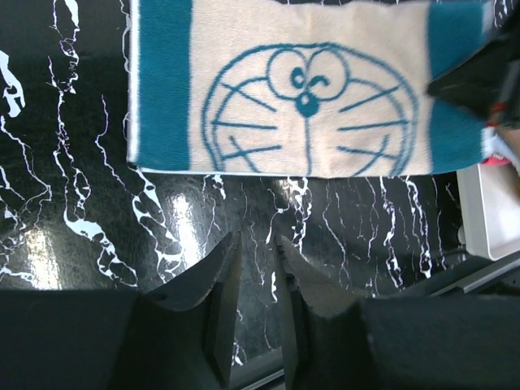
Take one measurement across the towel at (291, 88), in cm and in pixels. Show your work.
Actual span ≈ 27.8 cm
Edges: (130, 87), (425, 89)
Span in the image = √((425 - 130)² + (89 - 87)²) = 295 px
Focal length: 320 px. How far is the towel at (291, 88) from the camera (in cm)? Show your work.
Distance from the camera = focal length · actual span / span in the image = 320 · 27.8 / 295 = 30.2 cm
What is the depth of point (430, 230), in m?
0.46
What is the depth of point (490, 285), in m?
0.51
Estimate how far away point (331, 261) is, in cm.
38.1
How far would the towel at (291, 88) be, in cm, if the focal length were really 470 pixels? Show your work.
Distance from the camera = focal length · actual span / span in the image = 470 · 27.8 / 295 = 44.3 cm
